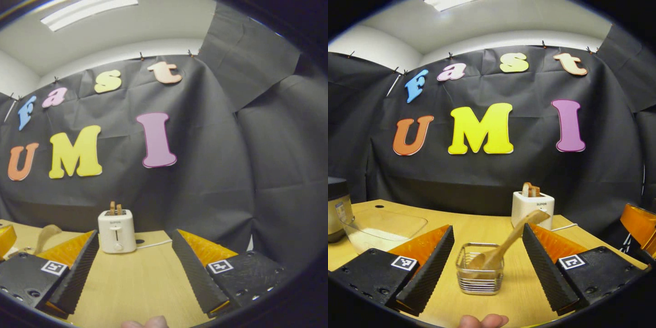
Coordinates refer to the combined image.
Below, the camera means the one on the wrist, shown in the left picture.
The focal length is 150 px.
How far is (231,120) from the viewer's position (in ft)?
2.20

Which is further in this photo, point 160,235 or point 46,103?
point 46,103

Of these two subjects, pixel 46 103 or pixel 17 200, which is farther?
pixel 46 103

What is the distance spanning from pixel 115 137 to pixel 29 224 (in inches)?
32.69

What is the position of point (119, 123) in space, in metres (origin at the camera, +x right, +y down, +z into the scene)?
(-0.218, -0.241, 0.725)

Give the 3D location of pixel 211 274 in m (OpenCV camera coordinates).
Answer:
(0.033, 0.070, 0.062)

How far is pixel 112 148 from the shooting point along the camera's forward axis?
696 mm

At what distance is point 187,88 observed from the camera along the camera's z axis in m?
0.73

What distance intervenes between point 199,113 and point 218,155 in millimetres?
257

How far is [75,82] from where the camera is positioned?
823mm

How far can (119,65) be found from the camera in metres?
0.85

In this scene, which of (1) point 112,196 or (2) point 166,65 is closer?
(1) point 112,196

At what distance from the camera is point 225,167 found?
2.135ft

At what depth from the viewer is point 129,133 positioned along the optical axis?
710 millimetres

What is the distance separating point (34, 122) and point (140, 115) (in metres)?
0.79

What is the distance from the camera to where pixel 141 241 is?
553mm

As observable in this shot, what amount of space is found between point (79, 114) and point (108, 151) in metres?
0.36

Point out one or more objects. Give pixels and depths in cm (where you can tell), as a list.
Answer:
- toaster [116,230]: 41.9 cm
- spoon handle [46,235]
